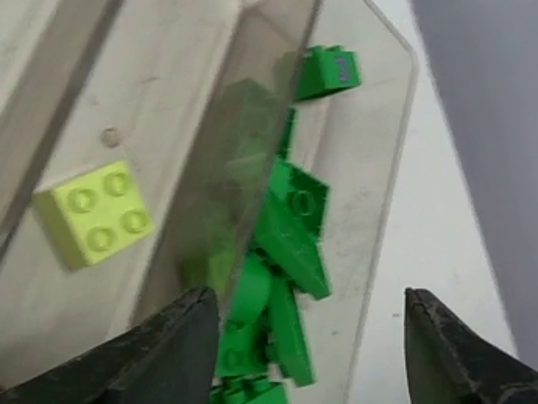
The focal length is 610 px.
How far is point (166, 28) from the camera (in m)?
0.285
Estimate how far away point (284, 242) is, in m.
0.262
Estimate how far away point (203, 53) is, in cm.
30.1
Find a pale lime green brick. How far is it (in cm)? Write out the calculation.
Position in the image: (95, 214)
Edge pixels: (50, 235), (140, 196)
Size in the image = sqrt((140 - 50)^2 + (235 - 196)^2) = 98 px
Real size: about 3.6 cm
Depth = focal length * real size / size in the image = 610 * 3.6 / 98 = 22.4 cm
